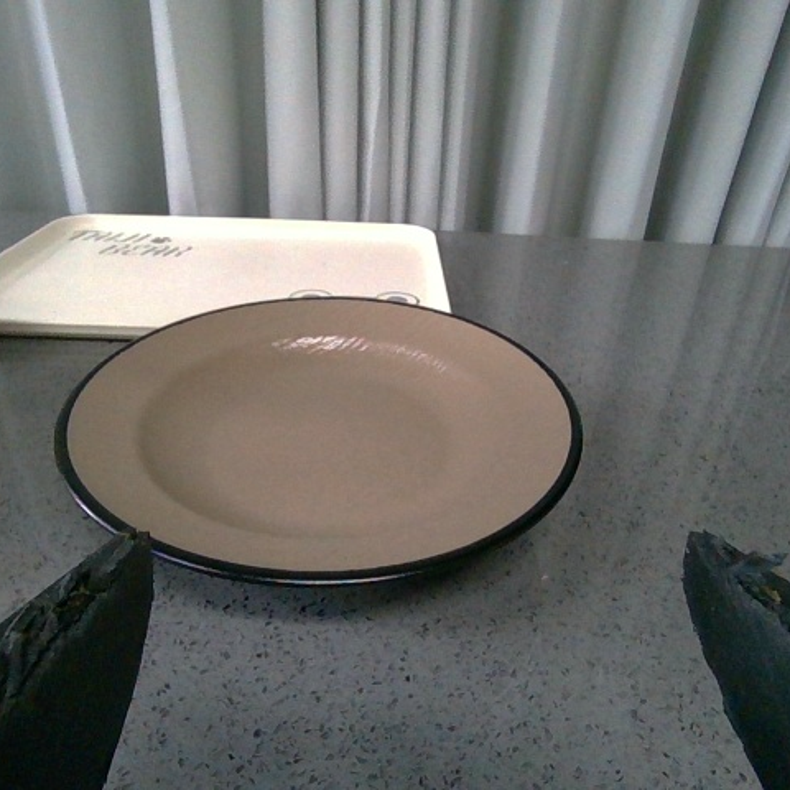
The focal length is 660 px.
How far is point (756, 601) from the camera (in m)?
0.082
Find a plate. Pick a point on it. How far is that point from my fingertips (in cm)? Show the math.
Where the fingertips would meet: at (402, 550), depth ≈ 10.0 cm
Plate: at (287, 440), depth ≈ 32.4 cm
Ahead = object depth - fingertip depth = 32.4 - 10.0 = 22.4 cm
Right of the fingertips ≈ -4.0 cm
Down from the fingertips ≈ -0.4 cm
Straight-line distance = √(ahead² + right² + down²) = √(22.4² + (-4.0)² + (-0.4)²) = 22.8 cm
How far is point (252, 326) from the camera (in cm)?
37.1
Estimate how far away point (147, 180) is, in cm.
74.0
